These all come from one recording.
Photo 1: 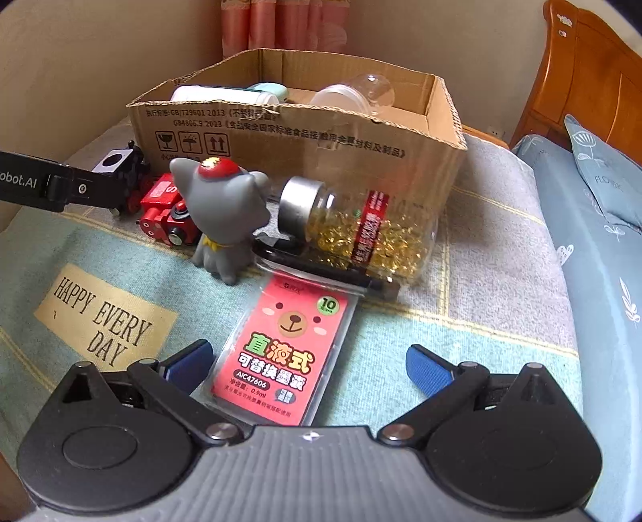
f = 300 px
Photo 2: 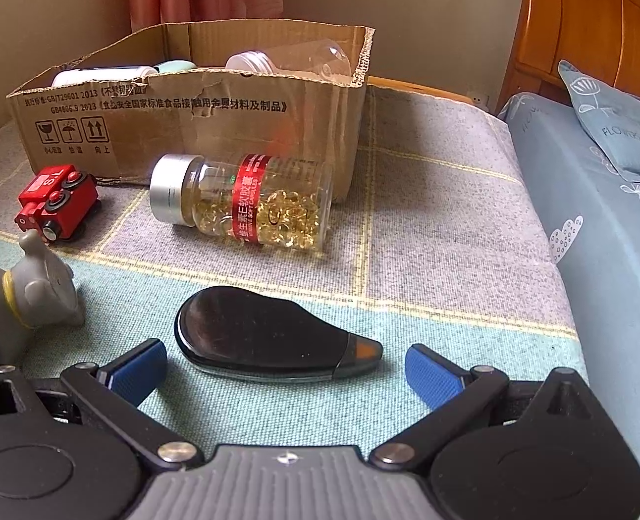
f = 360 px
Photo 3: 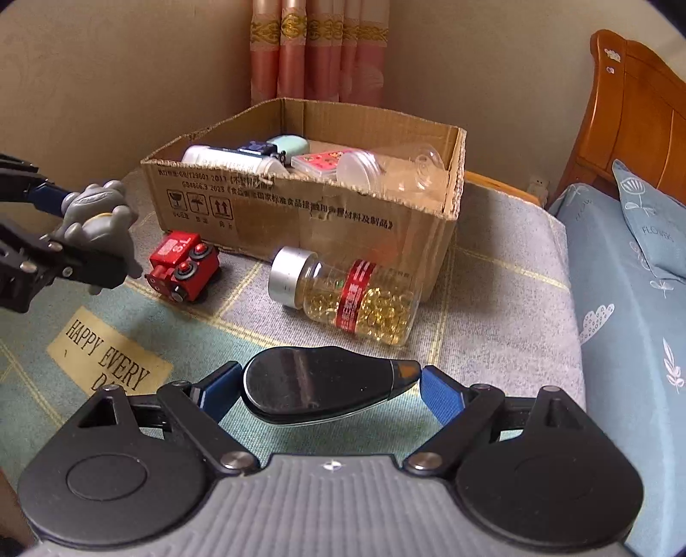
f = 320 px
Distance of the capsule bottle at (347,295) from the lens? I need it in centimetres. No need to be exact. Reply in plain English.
The picture puts the capsule bottle at (347,295) at a depth of 18 cm.

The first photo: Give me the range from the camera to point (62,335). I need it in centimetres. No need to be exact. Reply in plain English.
Looking through the camera, point (62,335) is about 15 cm away.

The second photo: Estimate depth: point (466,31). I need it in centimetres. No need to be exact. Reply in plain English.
Looking through the camera, point (466,31) is about 98 cm away.

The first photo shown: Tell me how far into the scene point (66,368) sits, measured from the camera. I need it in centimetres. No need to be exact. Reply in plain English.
The estimated depth of point (66,368) from the camera is 13 cm.

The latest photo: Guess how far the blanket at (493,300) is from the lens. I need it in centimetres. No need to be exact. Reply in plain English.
From where the picture was taken, the blanket at (493,300) is about 24 cm away.

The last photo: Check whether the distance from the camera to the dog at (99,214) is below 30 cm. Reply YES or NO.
YES

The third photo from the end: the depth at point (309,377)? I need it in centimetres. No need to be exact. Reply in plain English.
The camera sees point (309,377) at a depth of 14 cm.

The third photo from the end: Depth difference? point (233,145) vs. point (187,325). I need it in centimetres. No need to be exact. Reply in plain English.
Compared with point (187,325), point (233,145) is farther from the lens by 3 cm.

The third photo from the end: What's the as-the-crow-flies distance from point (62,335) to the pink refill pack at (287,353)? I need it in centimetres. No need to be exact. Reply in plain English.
Measured point to point, point (62,335) and the pink refill pack at (287,353) are 15 cm apart.

